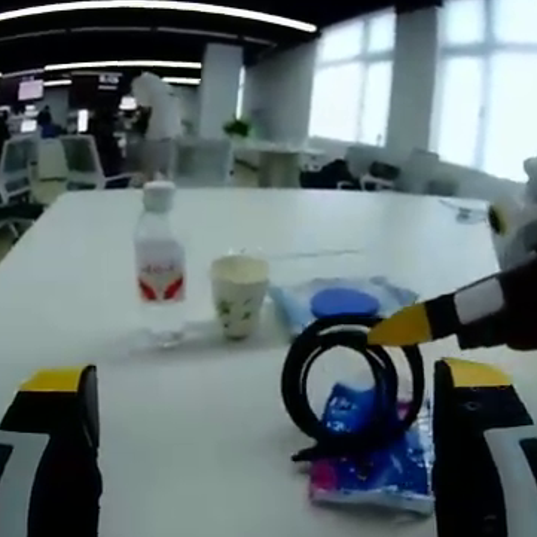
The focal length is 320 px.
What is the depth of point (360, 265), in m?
0.591
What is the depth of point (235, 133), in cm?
370.1
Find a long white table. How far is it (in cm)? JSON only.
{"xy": [195, 460], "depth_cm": 19.8}
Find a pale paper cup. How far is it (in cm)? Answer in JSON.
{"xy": [238, 295], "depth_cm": 33.0}
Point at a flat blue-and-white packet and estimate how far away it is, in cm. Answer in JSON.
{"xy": [344, 302], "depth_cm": 42.9}
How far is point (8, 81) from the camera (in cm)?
220.6
